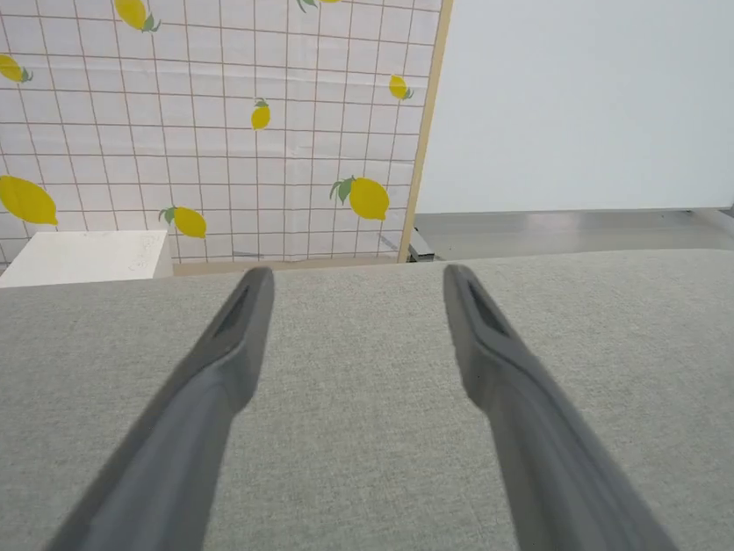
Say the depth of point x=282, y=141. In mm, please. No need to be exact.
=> approximately 736 mm
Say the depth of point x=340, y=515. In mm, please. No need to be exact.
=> approximately 171 mm
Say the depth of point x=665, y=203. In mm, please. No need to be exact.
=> approximately 1327 mm
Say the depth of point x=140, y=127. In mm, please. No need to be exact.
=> approximately 662 mm
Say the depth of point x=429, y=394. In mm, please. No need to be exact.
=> approximately 230 mm
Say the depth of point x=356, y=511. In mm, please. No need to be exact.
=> approximately 174 mm
